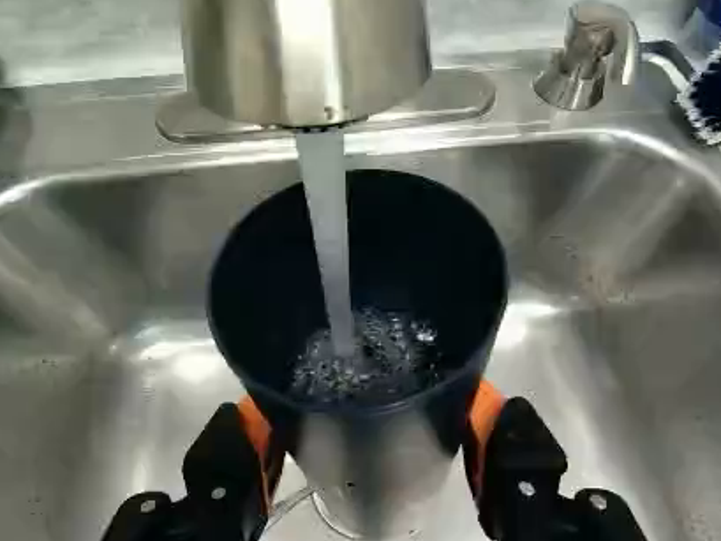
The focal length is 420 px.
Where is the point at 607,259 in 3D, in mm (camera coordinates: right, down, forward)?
(229, -9, 388)

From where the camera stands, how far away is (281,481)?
393mm

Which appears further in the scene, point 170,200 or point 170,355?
point 170,355

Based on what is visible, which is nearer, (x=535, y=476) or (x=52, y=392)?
(x=535, y=476)

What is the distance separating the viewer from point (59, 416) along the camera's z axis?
1.140 ft

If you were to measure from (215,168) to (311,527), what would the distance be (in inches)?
12.72

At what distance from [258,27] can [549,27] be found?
0.397m

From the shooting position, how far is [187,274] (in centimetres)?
40.2

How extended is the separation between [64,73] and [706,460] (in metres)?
0.601

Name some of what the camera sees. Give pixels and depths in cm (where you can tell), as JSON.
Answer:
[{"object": "brushed-metal faucet", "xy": [300, 0], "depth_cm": 7.8}, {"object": "sink", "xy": [635, 309], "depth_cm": 37.1}, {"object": "small metal soap dispenser", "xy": [586, 57], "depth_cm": 31.9}, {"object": "cup", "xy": [385, 455]}]

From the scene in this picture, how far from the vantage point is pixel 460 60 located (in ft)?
1.237

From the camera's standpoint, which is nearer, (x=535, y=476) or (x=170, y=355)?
(x=535, y=476)

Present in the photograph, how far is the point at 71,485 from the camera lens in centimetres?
34.7

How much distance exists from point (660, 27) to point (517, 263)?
0.244 metres

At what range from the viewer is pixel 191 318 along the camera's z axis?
0.439 meters

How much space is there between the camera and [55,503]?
0.329 metres

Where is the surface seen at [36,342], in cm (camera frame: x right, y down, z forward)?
(-25.7, 5.8, 33.3)

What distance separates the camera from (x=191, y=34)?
8.8 cm
